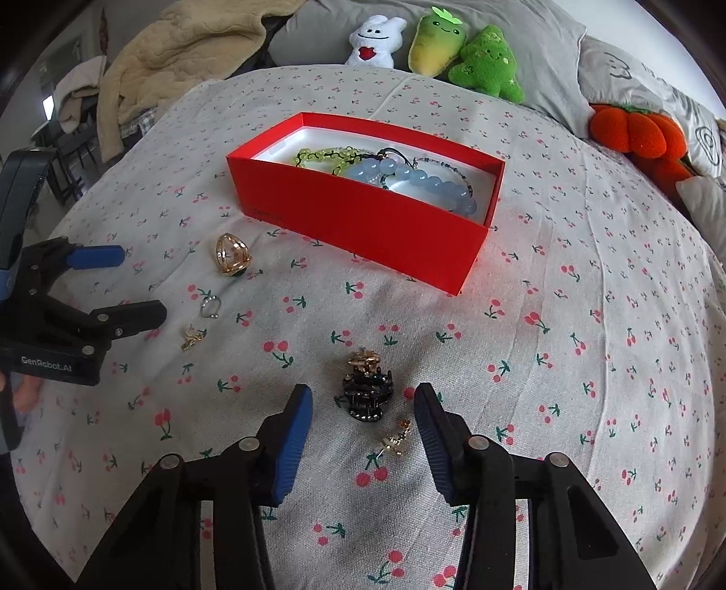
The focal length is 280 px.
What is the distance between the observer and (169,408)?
11.4cm

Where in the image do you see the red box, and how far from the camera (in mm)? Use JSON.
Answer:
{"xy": [363, 226], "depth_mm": 156}

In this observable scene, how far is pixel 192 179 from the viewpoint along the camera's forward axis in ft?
0.717

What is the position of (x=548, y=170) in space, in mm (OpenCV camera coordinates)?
(228, -186, 256)

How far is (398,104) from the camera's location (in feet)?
0.990

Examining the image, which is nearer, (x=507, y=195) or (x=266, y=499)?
(x=266, y=499)

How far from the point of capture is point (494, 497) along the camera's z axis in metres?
0.053

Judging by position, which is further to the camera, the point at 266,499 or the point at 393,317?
the point at 393,317

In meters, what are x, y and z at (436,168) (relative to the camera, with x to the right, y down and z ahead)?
(0.051, -0.107, 0.173)

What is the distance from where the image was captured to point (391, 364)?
138 mm

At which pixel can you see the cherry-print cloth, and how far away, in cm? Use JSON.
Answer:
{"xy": [566, 327], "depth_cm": 14.9}

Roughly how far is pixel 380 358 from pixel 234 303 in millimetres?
92

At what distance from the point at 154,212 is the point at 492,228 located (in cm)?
30.2

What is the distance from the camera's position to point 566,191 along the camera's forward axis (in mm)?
245

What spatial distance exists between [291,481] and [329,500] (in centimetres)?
3.8

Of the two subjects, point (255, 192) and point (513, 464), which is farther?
point (255, 192)

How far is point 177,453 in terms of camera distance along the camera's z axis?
102mm

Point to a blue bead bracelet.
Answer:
(435, 183)

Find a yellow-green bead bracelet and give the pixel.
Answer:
(325, 156)

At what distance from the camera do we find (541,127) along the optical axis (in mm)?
275

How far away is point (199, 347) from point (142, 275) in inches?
3.67
